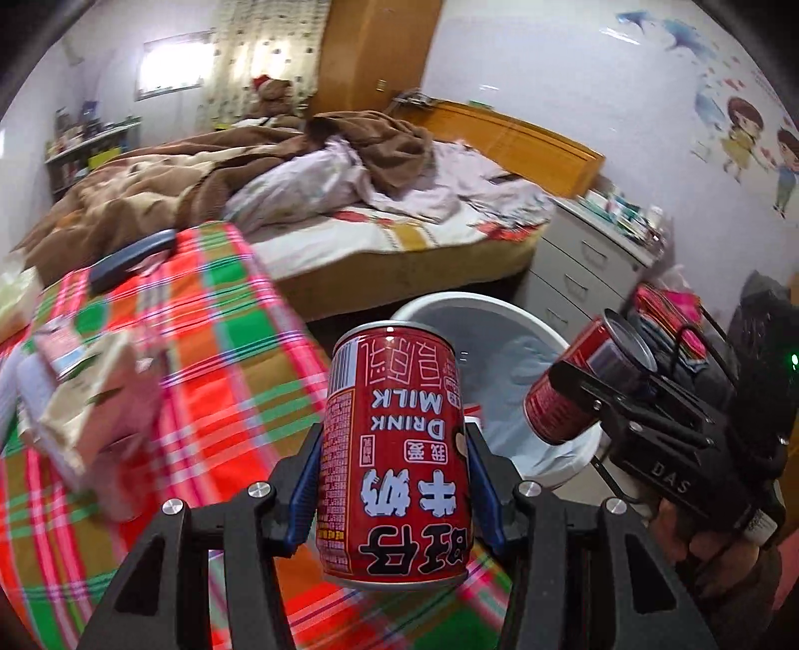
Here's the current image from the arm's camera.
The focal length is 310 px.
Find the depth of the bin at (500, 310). 36.7 cm
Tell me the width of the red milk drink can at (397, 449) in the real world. 4.5 cm
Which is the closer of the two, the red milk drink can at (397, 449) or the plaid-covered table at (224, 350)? the red milk drink can
